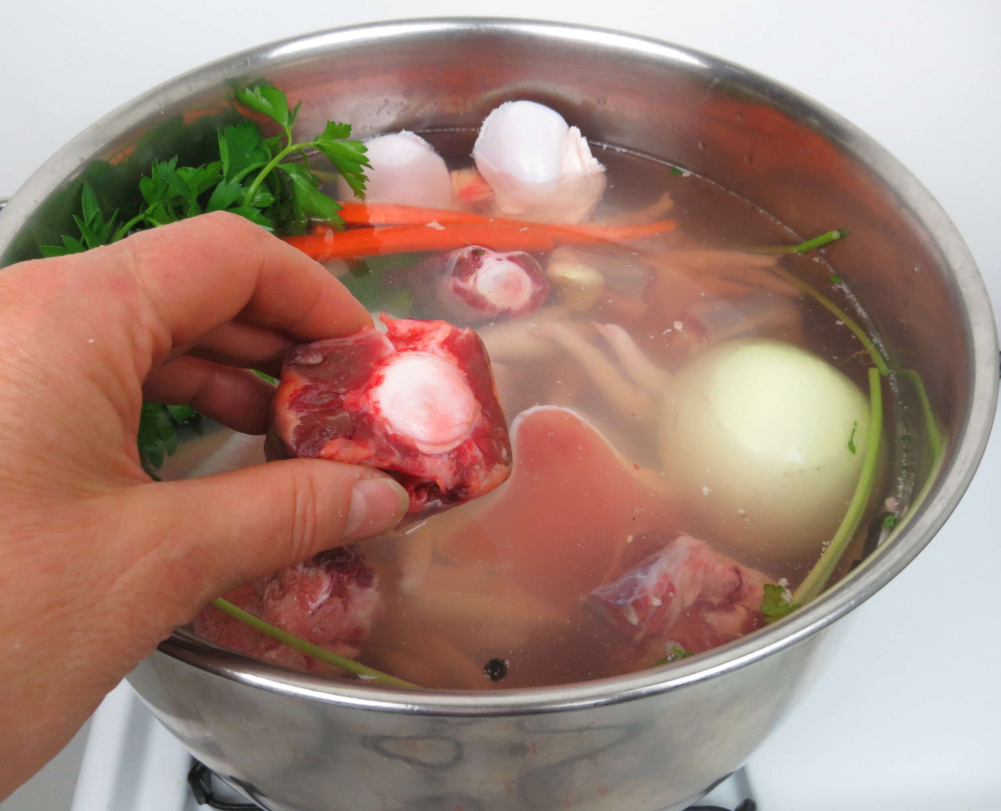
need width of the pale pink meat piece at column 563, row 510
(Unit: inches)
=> 2.6
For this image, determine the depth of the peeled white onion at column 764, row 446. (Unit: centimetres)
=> 38.6
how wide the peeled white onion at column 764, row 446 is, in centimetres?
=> 7.8
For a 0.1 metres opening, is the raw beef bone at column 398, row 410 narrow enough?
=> yes
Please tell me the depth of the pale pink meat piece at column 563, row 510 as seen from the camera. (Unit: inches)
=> 14.6
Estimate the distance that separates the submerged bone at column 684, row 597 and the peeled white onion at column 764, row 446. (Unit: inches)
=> 2.8
